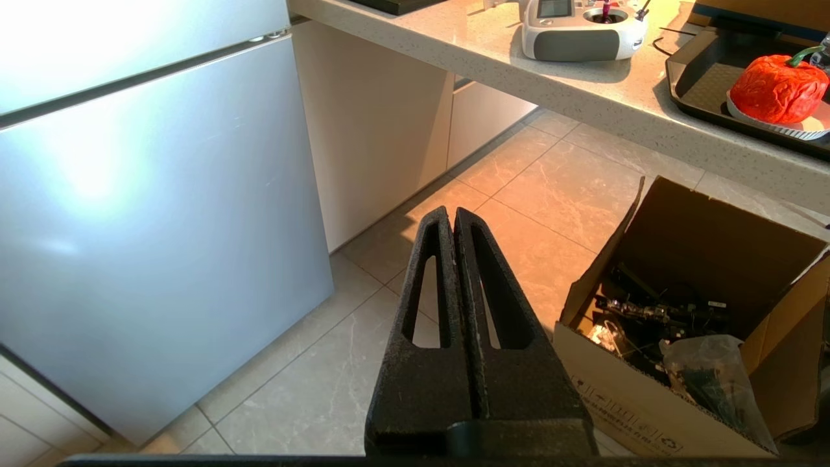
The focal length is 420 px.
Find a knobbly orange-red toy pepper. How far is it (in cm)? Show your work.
Pixel: (776, 93)
Endpoints: (773, 55), (786, 123)
Apparent size = sqrt((786 - 773)**2 + (123 - 55)**2) = 69 px
Real size ~ 7.4 cm
Distance = focal length * real size / apparent size = 420 * 7.4 / 69 = 45.0 cm
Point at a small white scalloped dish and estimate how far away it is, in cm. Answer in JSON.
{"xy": [808, 130], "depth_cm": 41.1}
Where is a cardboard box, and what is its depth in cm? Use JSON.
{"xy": [692, 242], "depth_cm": 102.2}
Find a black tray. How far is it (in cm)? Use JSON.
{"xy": [704, 67], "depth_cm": 51.5}
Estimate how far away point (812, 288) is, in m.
0.873
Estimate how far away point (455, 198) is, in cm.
152.6
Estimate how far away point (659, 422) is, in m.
0.820
